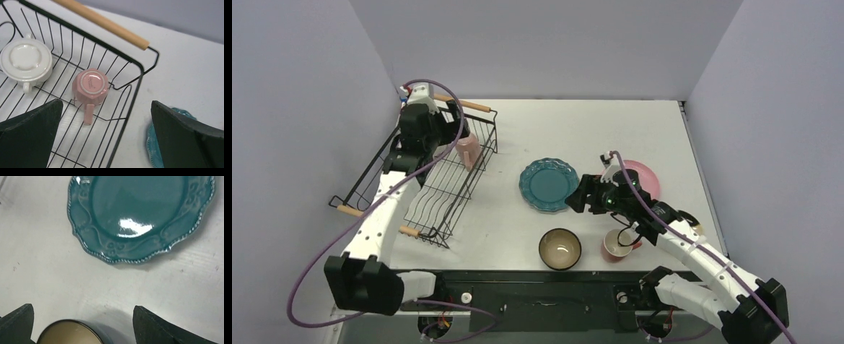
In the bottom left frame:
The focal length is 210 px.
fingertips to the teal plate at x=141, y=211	18.9 centimetres
